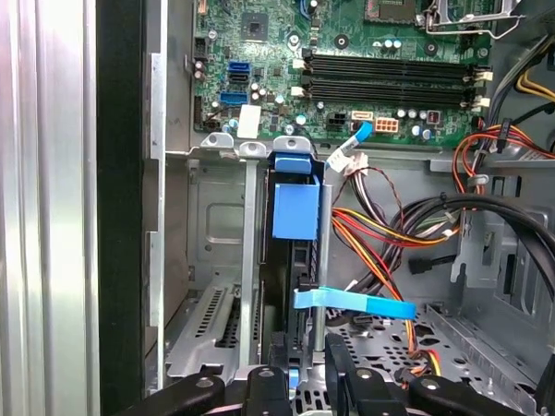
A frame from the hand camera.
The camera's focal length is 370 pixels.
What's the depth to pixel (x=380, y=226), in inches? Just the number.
10.0

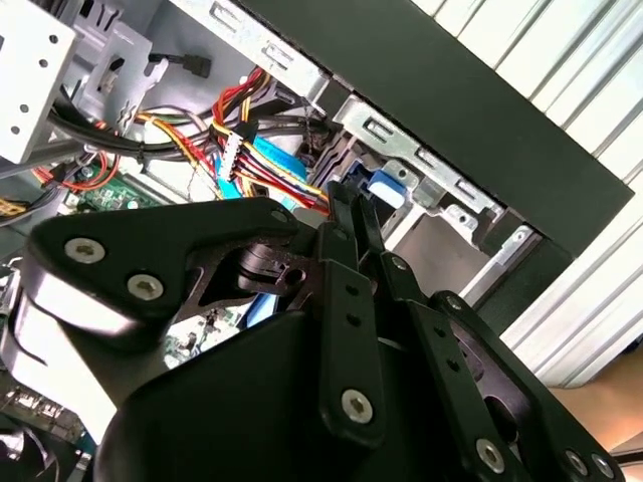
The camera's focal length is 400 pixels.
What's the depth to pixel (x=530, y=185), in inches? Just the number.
6.3

